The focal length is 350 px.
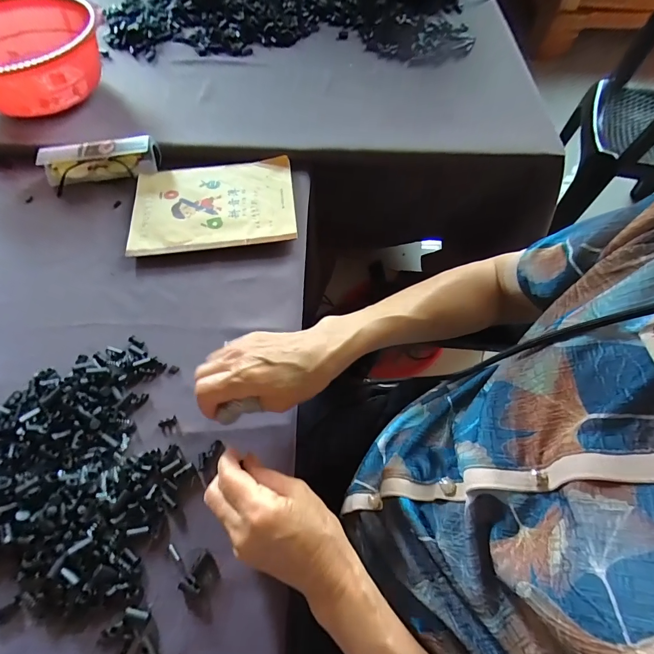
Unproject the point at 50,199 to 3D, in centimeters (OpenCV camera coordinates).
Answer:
(-39.0, -18.0, 49.4)

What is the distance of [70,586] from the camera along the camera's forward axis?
272 millimetres

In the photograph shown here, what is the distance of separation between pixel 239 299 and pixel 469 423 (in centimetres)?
27.4

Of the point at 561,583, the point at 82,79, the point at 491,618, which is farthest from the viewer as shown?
the point at 82,79

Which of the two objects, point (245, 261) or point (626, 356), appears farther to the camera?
point (245, 261)

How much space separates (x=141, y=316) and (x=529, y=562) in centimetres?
41.1

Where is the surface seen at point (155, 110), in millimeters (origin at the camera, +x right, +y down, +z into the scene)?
(-279, -351, 569)

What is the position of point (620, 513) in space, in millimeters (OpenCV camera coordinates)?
(148, 94, 177)

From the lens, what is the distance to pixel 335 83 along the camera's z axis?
65.4cm

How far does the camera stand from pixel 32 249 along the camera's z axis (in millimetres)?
454

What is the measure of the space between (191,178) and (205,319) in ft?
0.721

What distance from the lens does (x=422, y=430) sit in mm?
311

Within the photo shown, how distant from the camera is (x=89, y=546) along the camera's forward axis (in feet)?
0.929

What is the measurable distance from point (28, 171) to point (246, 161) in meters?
0.314

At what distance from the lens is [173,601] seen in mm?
278

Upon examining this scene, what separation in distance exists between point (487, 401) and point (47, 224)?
0.576 metres

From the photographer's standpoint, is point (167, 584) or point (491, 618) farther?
point (167, 584)

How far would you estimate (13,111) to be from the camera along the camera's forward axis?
534mm

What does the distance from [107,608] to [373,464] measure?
24.0 cm

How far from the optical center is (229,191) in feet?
1.566

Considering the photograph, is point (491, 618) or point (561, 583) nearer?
point (561, 583)

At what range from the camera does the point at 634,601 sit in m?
0.152

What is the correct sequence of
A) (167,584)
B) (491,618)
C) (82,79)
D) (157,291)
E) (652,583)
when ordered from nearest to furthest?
(652,583)
(491,618)
(167,584)
(157,291)
(82,79)
